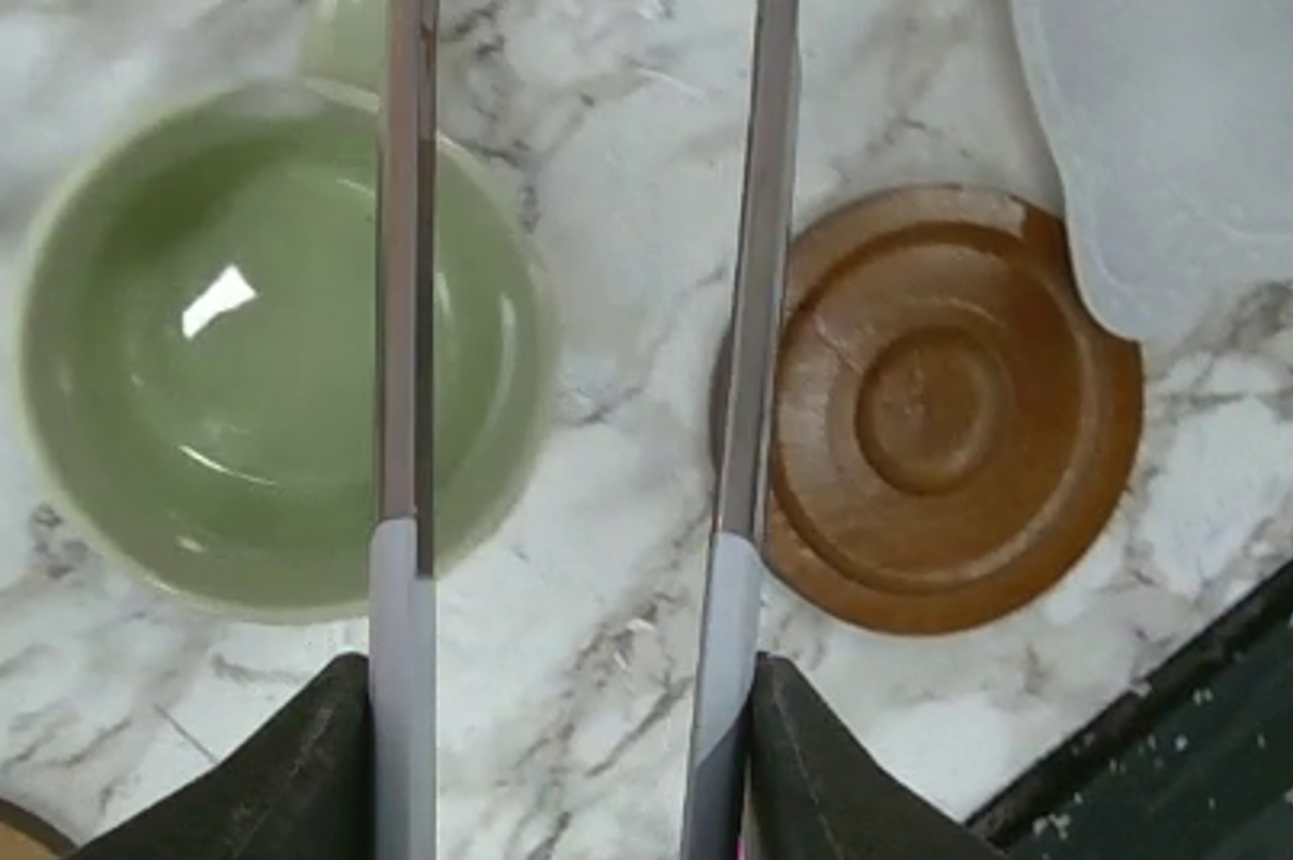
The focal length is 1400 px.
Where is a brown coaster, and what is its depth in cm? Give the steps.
Position in the image: (954, 396)
Edge pixels: (944, 629), (970, 190)
Span in pixels = sqrt((970 - 944)^2 + (629 - 190)^2) = 440 px
True span: about 10.7 cm
Distance = focal length * true span / span in pixels = 1400 * 10.7 / 440 = 34.0 cm
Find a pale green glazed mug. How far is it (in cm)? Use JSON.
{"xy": [197, 264], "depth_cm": 28.5}
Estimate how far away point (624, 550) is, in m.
0.334
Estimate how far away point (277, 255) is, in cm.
29.3
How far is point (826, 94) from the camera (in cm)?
32.4
